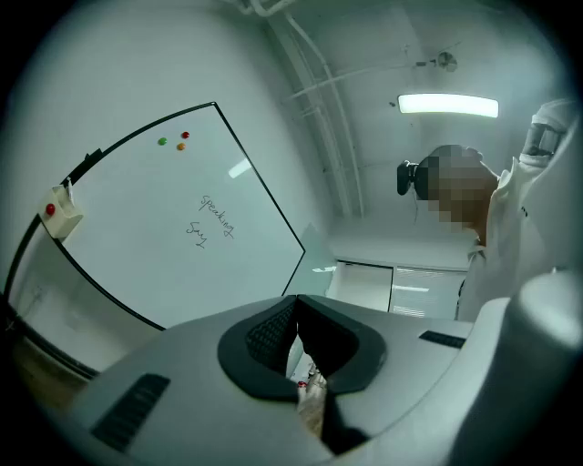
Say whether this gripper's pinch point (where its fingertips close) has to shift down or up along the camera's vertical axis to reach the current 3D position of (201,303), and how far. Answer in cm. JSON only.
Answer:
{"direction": "down", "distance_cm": 27.4}

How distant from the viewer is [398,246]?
6.983 feet

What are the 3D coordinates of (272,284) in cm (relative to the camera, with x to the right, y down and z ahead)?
(-14.2, 36.0, 87.7)

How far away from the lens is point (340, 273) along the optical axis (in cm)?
231.3

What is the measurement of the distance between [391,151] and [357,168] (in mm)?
657

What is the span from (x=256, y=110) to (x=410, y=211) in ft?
10.55

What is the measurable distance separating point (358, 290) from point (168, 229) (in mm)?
2441

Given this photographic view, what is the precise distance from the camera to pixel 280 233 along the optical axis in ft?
3.08

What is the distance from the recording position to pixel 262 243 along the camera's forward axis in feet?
2.68

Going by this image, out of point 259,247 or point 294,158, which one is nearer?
point 259,247

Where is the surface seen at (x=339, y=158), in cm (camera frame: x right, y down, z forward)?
(71.6, -114.5, 197.9)

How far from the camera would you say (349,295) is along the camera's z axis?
2050 millimetres

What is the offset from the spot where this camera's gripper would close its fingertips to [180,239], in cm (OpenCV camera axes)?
(-46.0, -1.7, 34.8)

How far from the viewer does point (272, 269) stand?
0.88 meters

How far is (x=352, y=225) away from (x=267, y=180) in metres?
2.18

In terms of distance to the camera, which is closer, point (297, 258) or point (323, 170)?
point (297, 258)

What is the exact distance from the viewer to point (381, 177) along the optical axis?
2.21 meters

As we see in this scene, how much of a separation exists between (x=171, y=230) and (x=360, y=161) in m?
2.73

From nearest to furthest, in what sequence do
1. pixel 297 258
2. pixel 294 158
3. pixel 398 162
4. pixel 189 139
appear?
pixel 189 139
pixel 297 258
pixel 294 158
pixel 398 162

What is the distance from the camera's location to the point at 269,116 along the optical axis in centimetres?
125.9

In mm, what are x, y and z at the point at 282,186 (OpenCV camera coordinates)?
(-130, -515, 1533)

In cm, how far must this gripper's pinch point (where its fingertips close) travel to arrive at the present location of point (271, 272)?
80.6

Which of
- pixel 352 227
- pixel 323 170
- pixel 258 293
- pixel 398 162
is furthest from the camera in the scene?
pixel 352 227

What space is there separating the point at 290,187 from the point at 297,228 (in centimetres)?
53.5

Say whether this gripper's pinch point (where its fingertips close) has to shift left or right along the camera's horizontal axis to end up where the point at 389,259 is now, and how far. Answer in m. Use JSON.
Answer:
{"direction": "right", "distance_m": 1.624}

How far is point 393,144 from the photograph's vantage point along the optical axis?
5.593ft

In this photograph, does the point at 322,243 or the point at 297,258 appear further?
the point at 322,243
